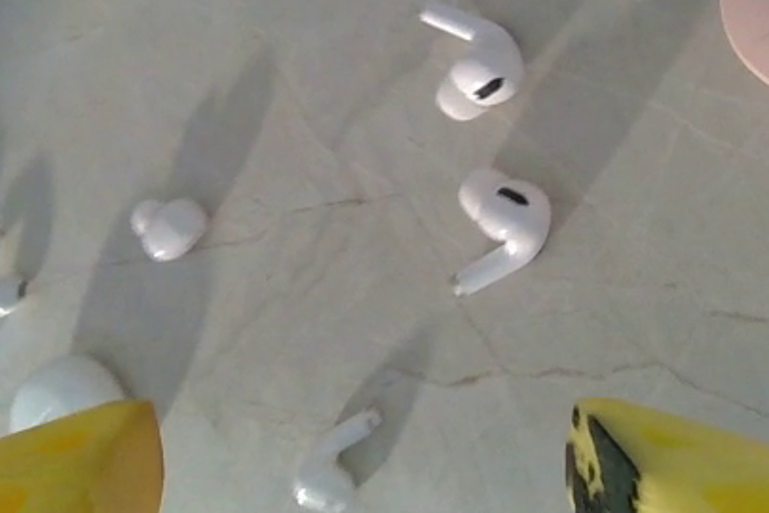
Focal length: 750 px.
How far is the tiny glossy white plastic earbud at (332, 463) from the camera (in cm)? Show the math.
Actual span ~ 2.7 cm
Endpoints: (316, 509), (349, 418)
Span in the image = sqrt((349 - 316)**2 + (509 - 418)**2) = 97 px
Distance = focal length * actual span / span in the image = 750 * 2.7 / 97 = 20.9 cm
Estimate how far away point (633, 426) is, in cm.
8.0
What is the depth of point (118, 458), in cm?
7.8
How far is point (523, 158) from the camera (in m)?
0.177
